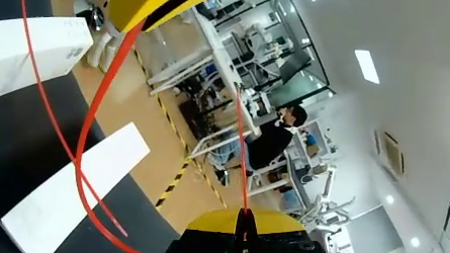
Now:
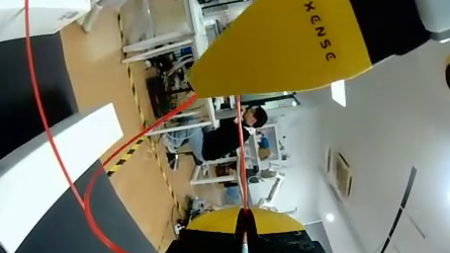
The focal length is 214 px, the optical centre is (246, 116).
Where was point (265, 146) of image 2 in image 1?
[312, 143]
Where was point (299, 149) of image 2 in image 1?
[346, 138]
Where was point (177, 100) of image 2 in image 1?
[214, 118]
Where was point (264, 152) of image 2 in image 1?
[312, 149]
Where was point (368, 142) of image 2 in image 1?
[410, 113]
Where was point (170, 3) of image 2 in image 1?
[182, 28]
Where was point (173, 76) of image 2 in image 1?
[204, 96]
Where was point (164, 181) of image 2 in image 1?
[217, 199]
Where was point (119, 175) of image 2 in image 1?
[170, 202]
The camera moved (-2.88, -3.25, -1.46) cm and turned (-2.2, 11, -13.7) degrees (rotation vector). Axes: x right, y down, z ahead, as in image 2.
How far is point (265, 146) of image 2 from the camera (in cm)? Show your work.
In image 1: (312, 143)
Lens distortion: small
With the camera's turn undone = (312, 143) rotated by (2.2, -11, 13.7) degrees = (262, 143)
Shift in x = 262 - 265 = -3 px, too small to triangulate
Depth by eye ≈ 482.7 cm
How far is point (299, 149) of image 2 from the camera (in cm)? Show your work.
In image 1: (346, 138)
Lens distortion: too large to triangulate
Depth by eye ≈ 499.1 cm
